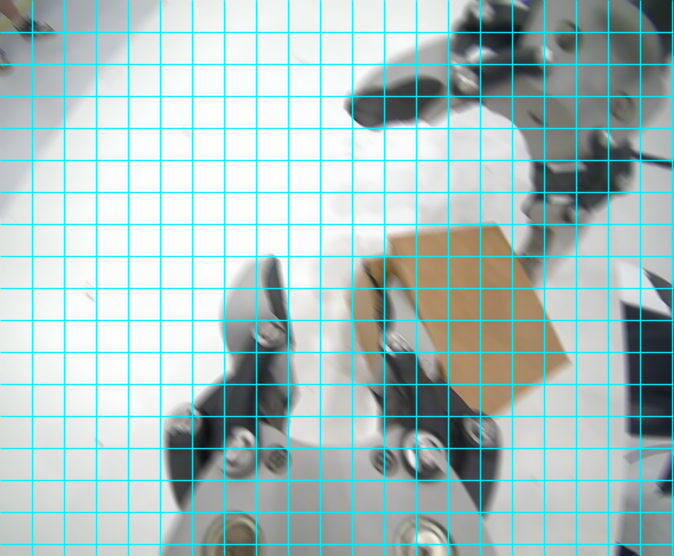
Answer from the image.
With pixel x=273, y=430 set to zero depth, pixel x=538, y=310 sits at 0.055m.
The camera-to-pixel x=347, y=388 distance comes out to 0.187m.
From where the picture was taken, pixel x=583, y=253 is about 0.227m away.
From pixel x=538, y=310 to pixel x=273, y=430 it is 0.131m.
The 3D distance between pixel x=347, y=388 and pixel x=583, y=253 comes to 0.257m.
